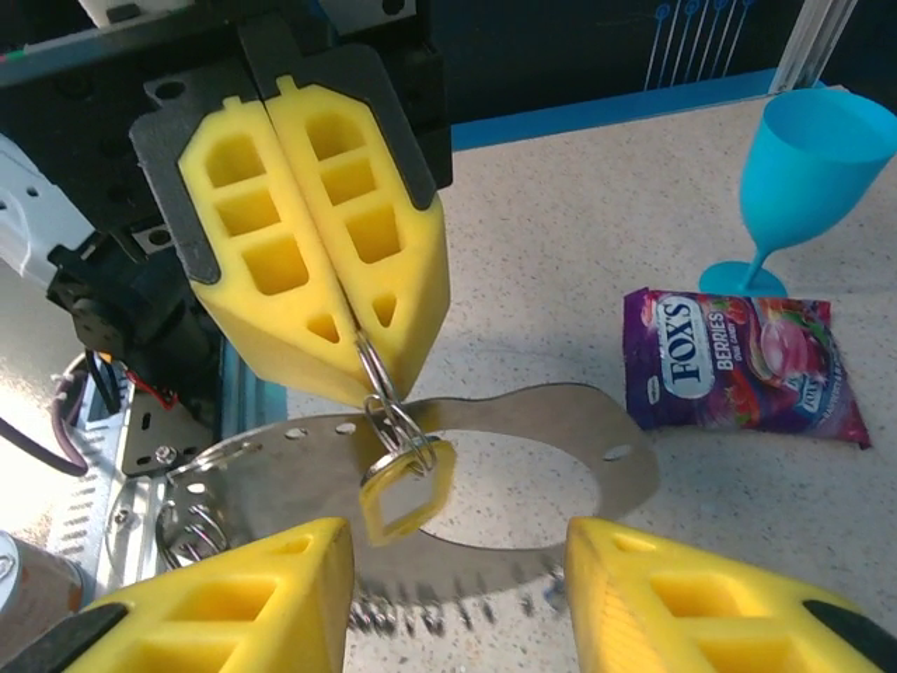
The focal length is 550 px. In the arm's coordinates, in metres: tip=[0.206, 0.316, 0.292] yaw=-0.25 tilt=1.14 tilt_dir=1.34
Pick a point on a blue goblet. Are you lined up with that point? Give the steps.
Blue goblet: at (823, 140)
Where the gripper would land, going straight down: below the image
Gap right in the image ≈ 0.259 m
Gap up in the image ≈ 0.325 m
Image right, in the arm's axes = (cos(yaw), sin(yaw)) = (cos(-0.25), sin(-0.25)) = (0.969, -0.247)
Image up, in the arm's axes = (-sin(yaw), cos(yaw)) = (0.247, 0.969)
Move = gap right * image right + gap up * image up = 0.259 * (0.969, -0.247) + 0.325 * (0.247, 0.969) = (0.331, 0.251) m
New position = tip + move = (0.206, 0.316) + (0.331, 0.251) = (0.537, 0.567) m
Length of the move = sqrt(0.331^2 + 0.251^2) = 0.415 m
Lined up (within 0.02 m)? 0.415 >= 0.02, so no
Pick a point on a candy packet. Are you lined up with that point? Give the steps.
Candy packet: at (726, 363)
Where the gripper would land, going straight down: below the image
Gap right in the image ≈ 0.192 m
Gap up in the image ≈ 0.212 m
Image right, in the arm's axes = (cos(yaw), sin(yaw)) = (cos(-0.25), sin(-0.25)) = (0.969, -0.247)
Image up, in the arm's axes = (-sin(yaw), cos(yaw)) = (0.247, 0.969)
Move = gap right * image right + gap up * image up = 0.192 * (0.969, -0.247) + 0.212 * (0.247, 0.969) = (0.238, 0.158) m
New position = tip + move = (0.206, 0.316) + (0.238, 0.158) = (0.444, 0.474) m
Length of the move = sqrt(0.238^2 + 0.158^2) = 0.286 m
Lined up (within 0.02 m)? 0.286 >= 0.02, so no
